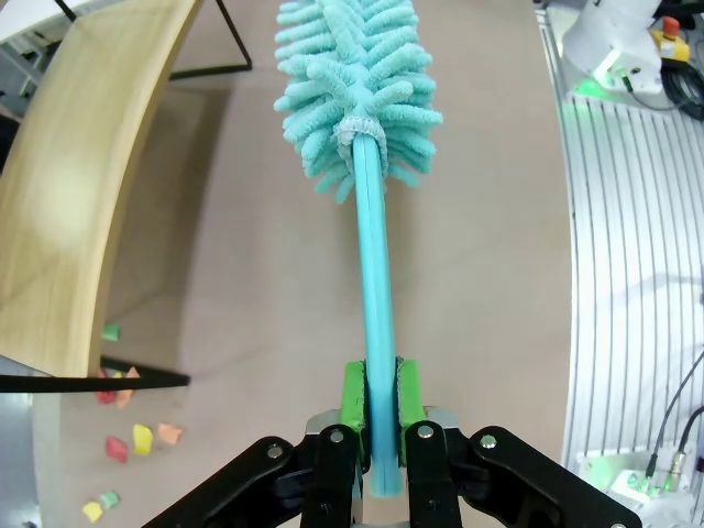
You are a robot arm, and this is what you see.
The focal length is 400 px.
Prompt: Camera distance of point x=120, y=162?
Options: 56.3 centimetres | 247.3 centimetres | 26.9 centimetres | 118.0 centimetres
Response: 26.9 centimetres

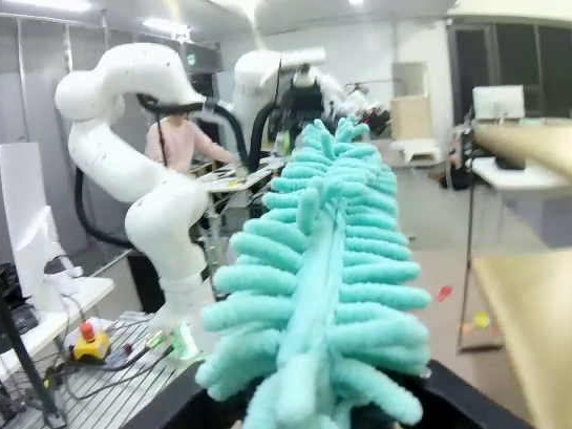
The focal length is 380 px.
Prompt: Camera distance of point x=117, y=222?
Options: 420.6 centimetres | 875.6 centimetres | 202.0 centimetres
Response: 420.6 centimetres

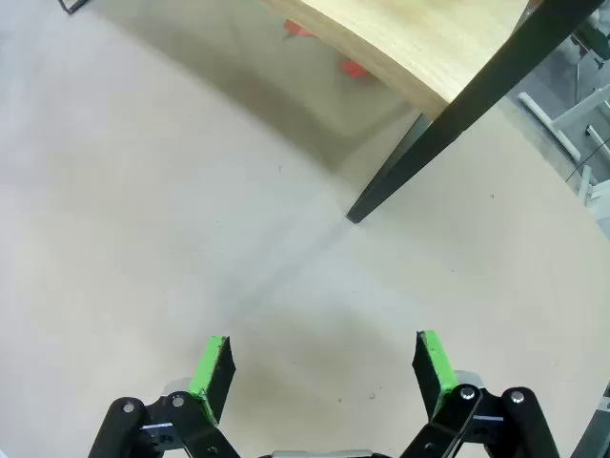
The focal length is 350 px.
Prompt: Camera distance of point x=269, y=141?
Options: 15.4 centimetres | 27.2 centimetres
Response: 27.2 centimetres

